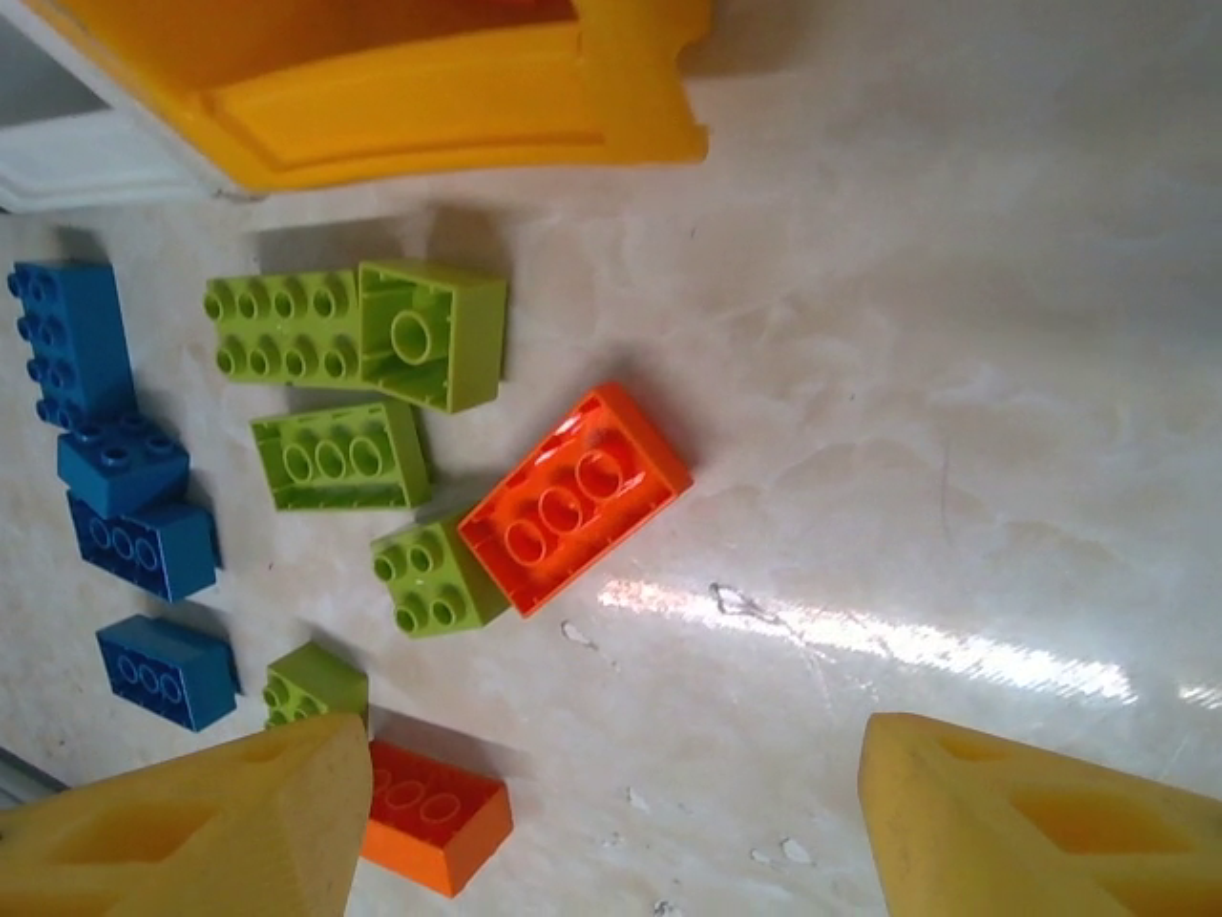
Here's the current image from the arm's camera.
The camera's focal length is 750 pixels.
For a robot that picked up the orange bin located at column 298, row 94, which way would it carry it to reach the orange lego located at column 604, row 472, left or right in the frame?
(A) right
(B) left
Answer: A
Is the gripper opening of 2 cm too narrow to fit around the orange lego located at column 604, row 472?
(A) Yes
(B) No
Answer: A
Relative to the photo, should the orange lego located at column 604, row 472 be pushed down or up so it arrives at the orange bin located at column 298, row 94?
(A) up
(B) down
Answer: A
